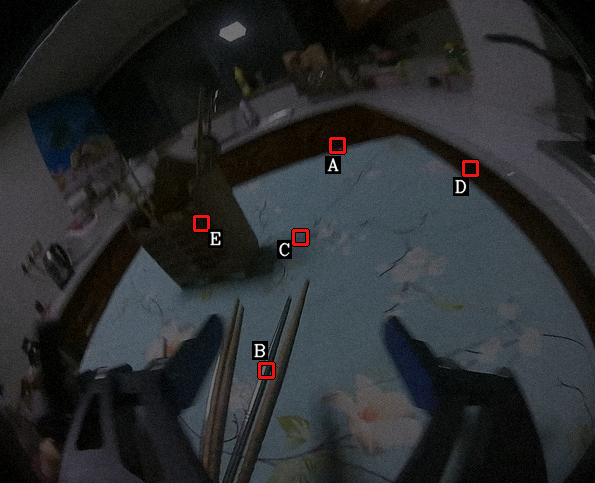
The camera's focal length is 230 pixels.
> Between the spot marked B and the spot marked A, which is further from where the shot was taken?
The spot marked A.
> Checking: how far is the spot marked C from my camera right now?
31.0 cm.
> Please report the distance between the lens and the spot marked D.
28.5 cm.
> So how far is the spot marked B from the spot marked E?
16.9 cm.
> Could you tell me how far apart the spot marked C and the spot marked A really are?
103.0 cm.
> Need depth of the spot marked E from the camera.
23.8 cm.
